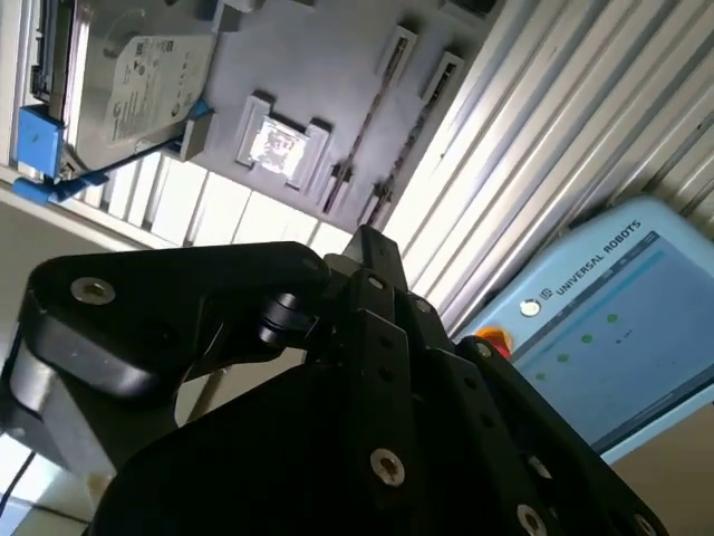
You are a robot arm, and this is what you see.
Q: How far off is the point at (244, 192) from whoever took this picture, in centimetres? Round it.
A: 37 centimetres.
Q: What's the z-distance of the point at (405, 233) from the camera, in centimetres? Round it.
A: 38 centimetres.
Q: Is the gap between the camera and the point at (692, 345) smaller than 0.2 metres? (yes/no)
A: No.
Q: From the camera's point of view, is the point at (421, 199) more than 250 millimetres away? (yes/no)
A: Yes.
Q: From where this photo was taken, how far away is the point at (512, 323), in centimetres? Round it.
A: 38 centimetres.
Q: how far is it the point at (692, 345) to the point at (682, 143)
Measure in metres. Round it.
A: 0.18 metres.
